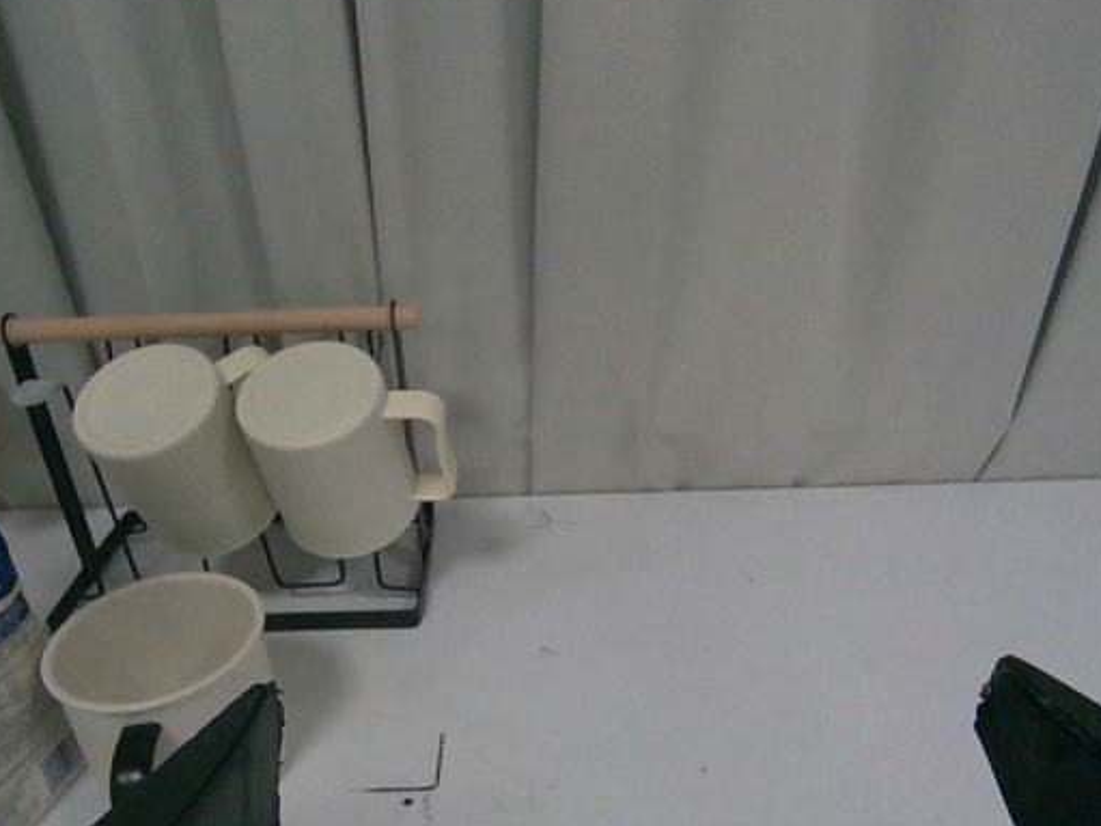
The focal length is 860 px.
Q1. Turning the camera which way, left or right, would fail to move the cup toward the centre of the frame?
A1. right

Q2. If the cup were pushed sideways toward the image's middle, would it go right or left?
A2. right

